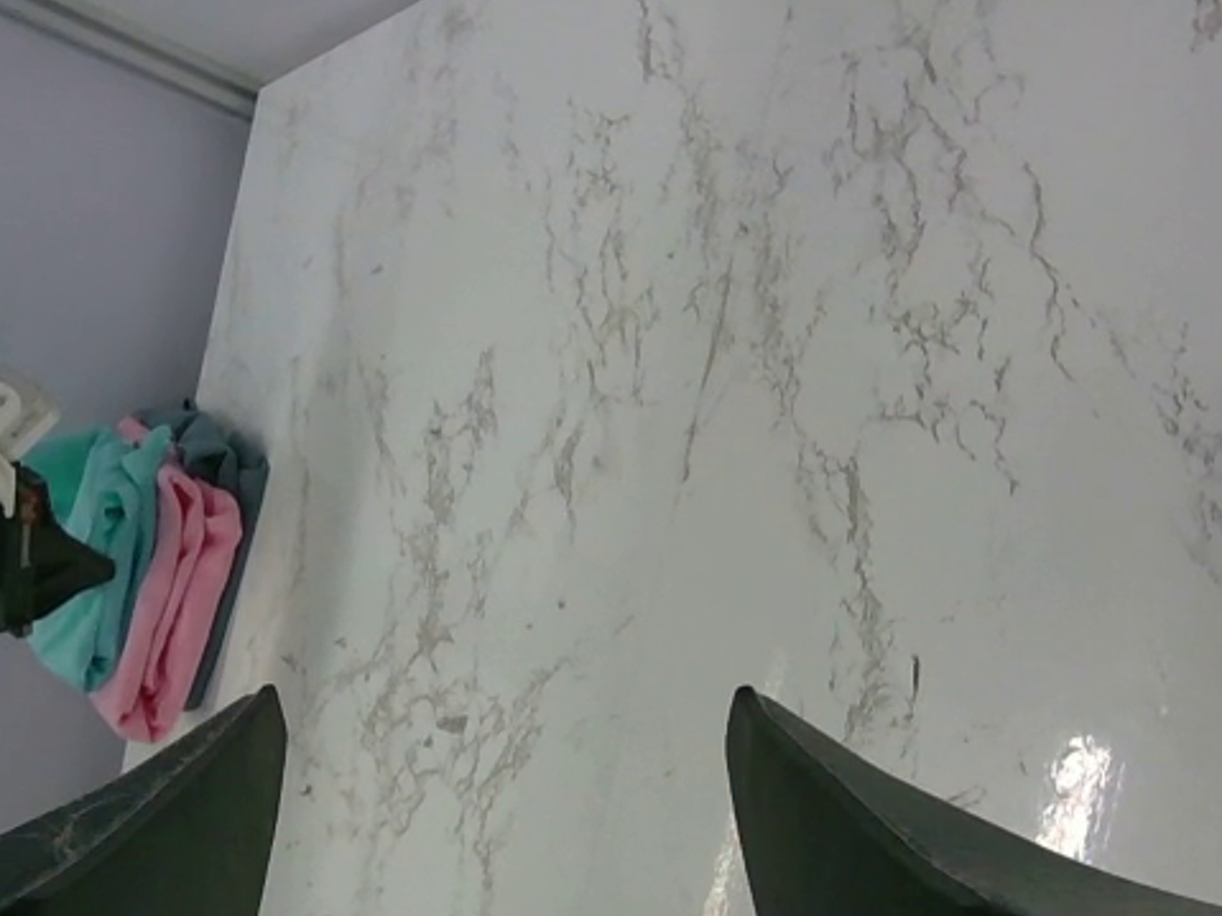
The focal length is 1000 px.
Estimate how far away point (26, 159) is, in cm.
78.9
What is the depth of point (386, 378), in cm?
58.2
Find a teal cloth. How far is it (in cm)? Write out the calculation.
Pixel: (98, 475)
Endpoints: (99, 429), (99, 687)
Apparent span = 687 - 429 = 258 px
Actual span ≈ 19.0 cm
Distance = focal length · actual span / apparent span = 1000 · 19.0 / 258 = 73.6 cm
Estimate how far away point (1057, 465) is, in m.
0.272
